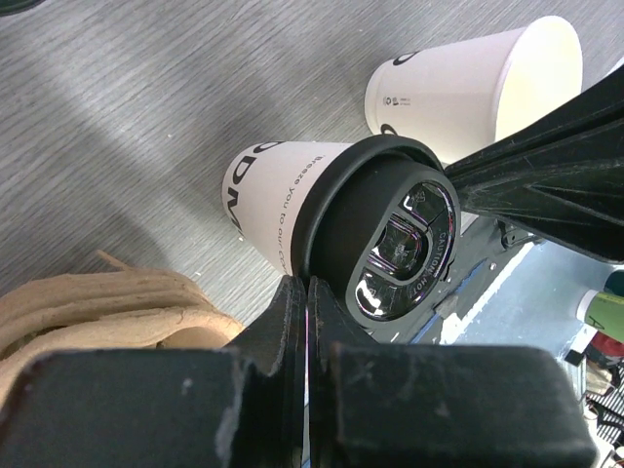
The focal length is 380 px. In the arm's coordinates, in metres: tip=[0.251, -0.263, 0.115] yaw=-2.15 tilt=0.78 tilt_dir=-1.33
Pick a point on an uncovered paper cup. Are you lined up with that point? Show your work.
Uncovered paper cup: pixel (460, 97)
Spot straight below the gripper: (268, 258)
Error right in the image ≈ 0.111 m
Error up in the image ≈ 0.070 m
Image right, in the arm's axes = (cos(yaw), sin(yaw)) = (cos(-2.15), sin(-2.15)) = (-0.547, -0.837)
Image up, in the arm's axes = (-sin(yaw), cos(yaw)) = (0.837, -0.547)
Move = error right × image right + error up × image up = 0.111 × (-0.547, -0.837) + 0.070 × (0.837, -0.547) = (-0.002, -0.131) m
Goal = tip + move = (0.251, -0.263) + (-0.002, -0.131) = (0.249, -0.394) m
Distance to move = √((-0.002)² + (-0.131)²) = 0.131 m
Lined up (within 0.02 m)? 0.131 ≥ 0.02, so no
